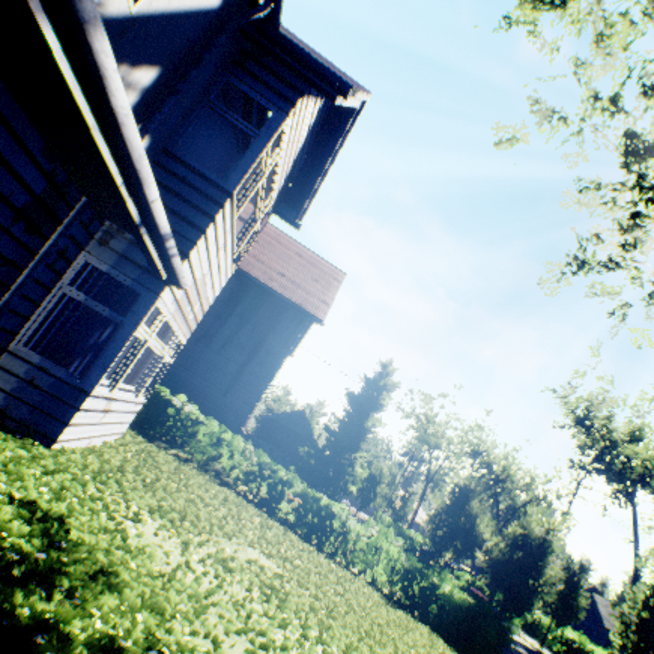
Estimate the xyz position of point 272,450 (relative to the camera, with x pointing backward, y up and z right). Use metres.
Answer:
(-43.75, -11.40, -4.81)

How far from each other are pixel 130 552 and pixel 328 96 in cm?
686

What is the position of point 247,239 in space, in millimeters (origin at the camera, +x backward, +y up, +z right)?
(-10764, 1825, -1658)

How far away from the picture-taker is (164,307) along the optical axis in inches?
301

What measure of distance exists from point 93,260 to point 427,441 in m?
65.2

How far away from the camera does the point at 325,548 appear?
53.1 ft

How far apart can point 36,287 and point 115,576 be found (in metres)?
3.89

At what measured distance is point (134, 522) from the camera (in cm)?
598

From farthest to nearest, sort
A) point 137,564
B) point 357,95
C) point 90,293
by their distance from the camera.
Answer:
point 357,95
point 90,293
point 137,564

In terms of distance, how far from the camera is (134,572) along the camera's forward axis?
15.2ft

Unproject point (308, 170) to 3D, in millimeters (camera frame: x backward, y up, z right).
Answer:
(-11870, 3644, -364)

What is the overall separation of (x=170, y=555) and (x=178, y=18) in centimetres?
629

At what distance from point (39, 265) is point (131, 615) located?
4.08 metres

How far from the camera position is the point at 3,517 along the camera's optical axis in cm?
391

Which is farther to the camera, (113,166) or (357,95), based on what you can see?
(357,95)

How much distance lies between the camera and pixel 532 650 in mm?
26472

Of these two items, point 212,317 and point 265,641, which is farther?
point 212,317

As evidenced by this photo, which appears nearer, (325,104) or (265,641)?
(265,641)

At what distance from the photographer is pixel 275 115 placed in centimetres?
798

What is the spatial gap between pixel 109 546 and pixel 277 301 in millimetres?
16280

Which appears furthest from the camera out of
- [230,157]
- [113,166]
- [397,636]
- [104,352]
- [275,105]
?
[230,157]

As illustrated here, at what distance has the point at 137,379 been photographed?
1054 centimetres

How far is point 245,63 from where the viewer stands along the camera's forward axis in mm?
8053
